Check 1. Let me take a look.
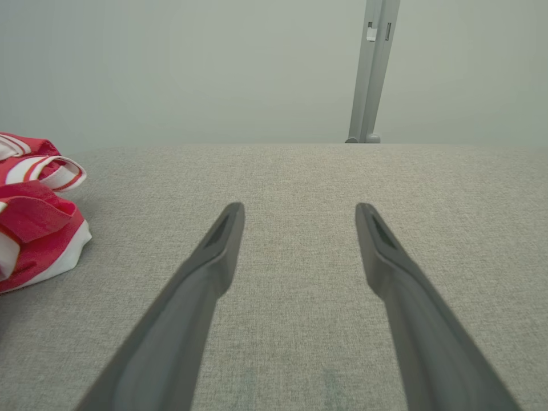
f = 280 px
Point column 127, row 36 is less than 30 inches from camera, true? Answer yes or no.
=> yes
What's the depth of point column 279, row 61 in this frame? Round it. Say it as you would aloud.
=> twenty-three inches
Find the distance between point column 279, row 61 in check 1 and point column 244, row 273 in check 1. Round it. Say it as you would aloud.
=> twenty inches
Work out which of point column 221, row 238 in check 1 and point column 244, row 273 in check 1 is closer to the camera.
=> point column 221, row 238 in check 1
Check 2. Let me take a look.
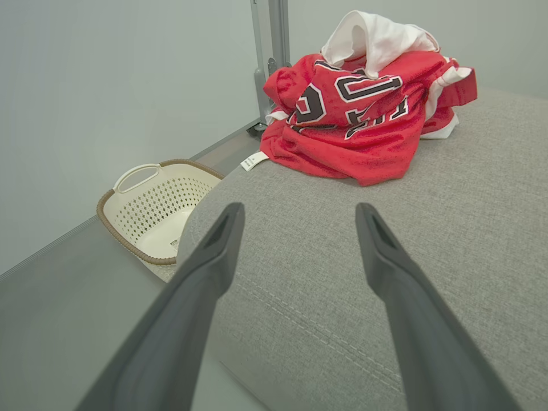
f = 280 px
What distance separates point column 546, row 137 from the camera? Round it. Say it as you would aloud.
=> eleven inches
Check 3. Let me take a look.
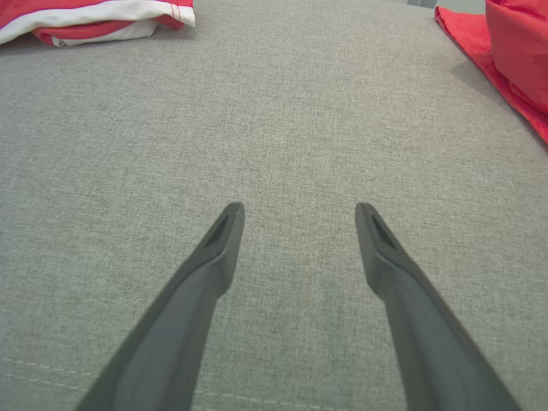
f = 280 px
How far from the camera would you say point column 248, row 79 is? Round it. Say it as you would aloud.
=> eight inches
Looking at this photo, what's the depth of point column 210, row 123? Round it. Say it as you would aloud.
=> seven inches
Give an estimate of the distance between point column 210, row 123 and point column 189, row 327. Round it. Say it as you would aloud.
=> five inches
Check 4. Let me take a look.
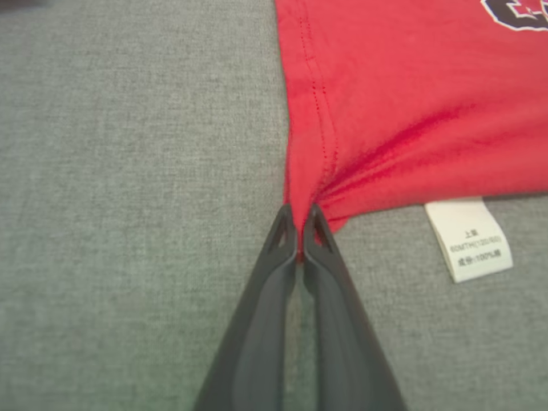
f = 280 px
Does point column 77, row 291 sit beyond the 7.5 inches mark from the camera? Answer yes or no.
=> no
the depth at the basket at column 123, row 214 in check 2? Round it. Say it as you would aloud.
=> twenty-five inches
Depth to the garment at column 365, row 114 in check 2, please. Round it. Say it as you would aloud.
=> ten inches
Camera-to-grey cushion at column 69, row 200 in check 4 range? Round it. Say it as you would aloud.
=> four inches
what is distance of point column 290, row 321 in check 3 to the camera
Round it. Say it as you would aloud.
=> five inches
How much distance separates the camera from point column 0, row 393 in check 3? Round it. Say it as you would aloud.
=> four inches
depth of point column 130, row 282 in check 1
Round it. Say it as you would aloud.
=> eight inches
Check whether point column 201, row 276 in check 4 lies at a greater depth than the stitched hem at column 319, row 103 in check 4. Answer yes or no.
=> no
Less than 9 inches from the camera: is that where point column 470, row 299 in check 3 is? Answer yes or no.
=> yes
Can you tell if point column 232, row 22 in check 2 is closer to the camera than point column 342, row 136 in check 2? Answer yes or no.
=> no
